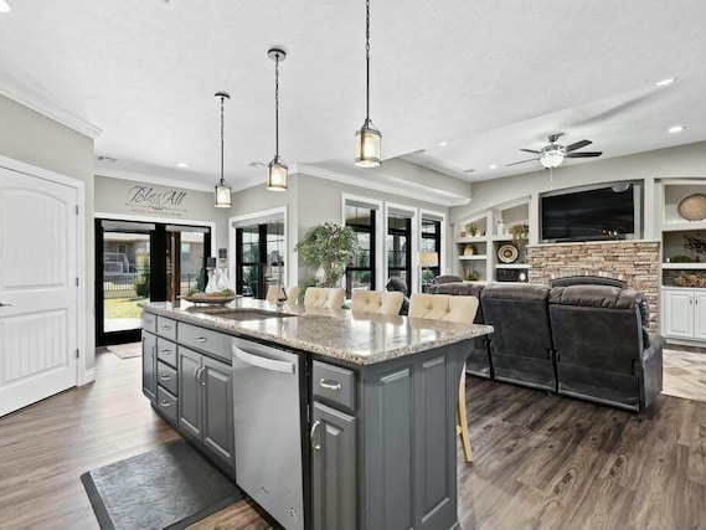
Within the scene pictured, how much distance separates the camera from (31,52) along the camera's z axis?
2.73 meters

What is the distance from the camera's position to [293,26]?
2456 millimetres

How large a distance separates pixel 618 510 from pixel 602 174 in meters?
6.28

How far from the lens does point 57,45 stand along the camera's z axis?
2627 mm

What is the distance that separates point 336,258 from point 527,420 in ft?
10.8

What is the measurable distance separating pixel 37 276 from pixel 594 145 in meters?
7.26

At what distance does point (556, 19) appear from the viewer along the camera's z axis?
7.70ft

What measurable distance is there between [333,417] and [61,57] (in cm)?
318

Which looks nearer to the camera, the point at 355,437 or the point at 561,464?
the point at 355,437

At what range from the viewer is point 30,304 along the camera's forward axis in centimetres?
344

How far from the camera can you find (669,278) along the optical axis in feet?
20.5

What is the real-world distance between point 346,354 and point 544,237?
705 cm

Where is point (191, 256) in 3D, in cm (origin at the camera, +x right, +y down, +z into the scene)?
(-290, -16, 693)

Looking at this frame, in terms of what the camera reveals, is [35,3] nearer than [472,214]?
Yes

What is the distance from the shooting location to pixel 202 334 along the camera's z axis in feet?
7.64

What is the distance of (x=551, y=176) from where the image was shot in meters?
7.27

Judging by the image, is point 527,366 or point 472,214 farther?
point 472,214

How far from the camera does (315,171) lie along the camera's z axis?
19.4 ft

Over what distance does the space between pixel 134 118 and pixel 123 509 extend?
3524 mm

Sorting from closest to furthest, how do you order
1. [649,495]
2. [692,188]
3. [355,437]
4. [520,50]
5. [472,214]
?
[355,437] < [649,495] < [520,50] < [692,188] < [472,214]

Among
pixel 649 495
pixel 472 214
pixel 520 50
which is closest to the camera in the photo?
pixel 649 495

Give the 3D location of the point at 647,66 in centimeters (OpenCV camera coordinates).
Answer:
(218, -147, 285)

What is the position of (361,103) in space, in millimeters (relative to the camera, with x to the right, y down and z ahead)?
(81, -1498, 3576)
